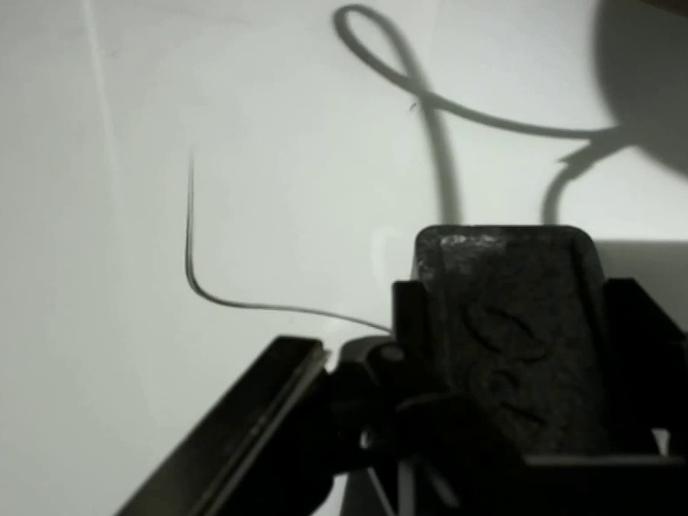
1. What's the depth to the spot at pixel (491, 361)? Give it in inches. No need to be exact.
6 in.
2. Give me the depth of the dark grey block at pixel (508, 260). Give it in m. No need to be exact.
0.16 m.
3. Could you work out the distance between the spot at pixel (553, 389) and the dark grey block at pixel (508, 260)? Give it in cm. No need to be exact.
4 cm.
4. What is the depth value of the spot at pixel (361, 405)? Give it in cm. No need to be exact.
12 cm.
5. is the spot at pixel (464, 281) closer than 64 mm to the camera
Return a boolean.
False
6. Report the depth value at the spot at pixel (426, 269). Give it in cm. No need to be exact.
16 cm.
